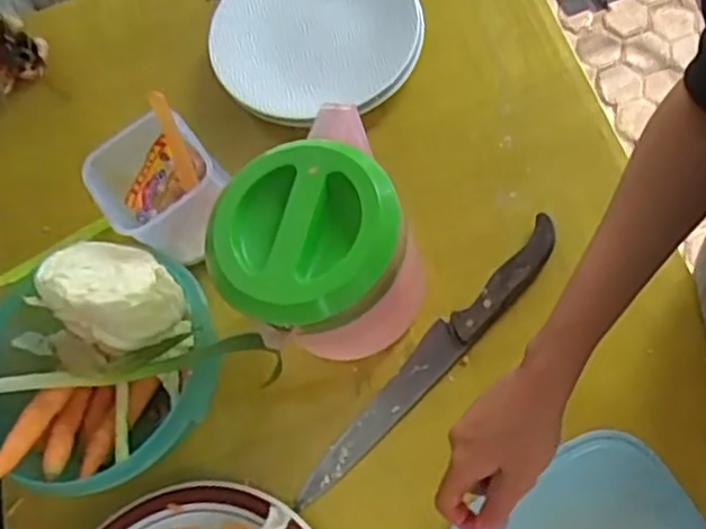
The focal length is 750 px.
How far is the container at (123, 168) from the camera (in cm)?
66.1
